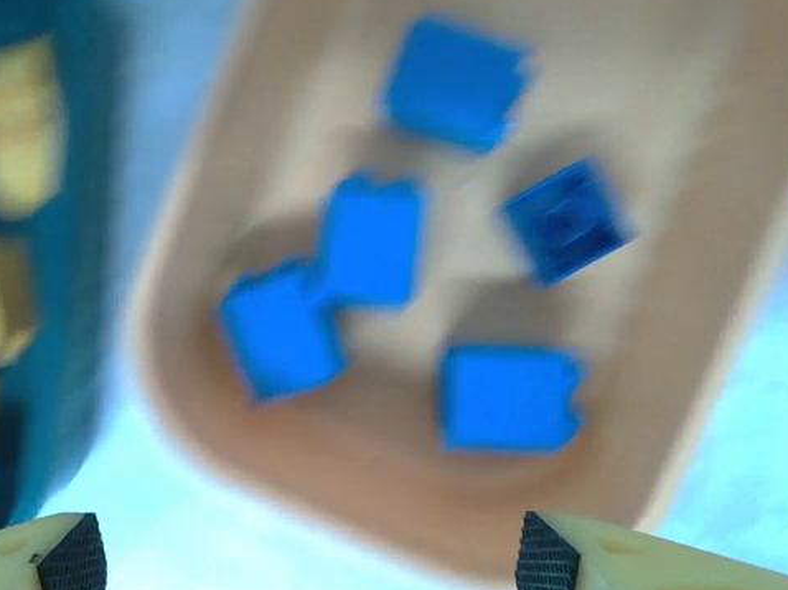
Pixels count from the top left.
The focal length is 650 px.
> Would taping a card over the left half of the image leave the blue brick at (566, 223) mostly uncovered?
Yes
> Which side of the image, right or left, is farther from the blue brick at (566, 223)?
Left
> If the gripper slid straight sideways into the blue lego at (457, 86), which side of the blue lego at (457, 86), as the camera sees it, would take the hit, left or right?
Left
> Suppose you tipped the photo onto its side so its top edge faced right. Which of the blue brick at (566, 223) or the blue lego at (457, 86) would sit nearer the left edge?
The blue brick
> Relative to the gripper, which way, right or left in the camera view, is the blue lego at (457, 86)'s sideways misalignment?
Right
> Were the photo printed and hung upside down on a wall, which of the blue lego at (457, 86) or the blue brick at (566, 223) would be seen nearer the floor?
The blue lego
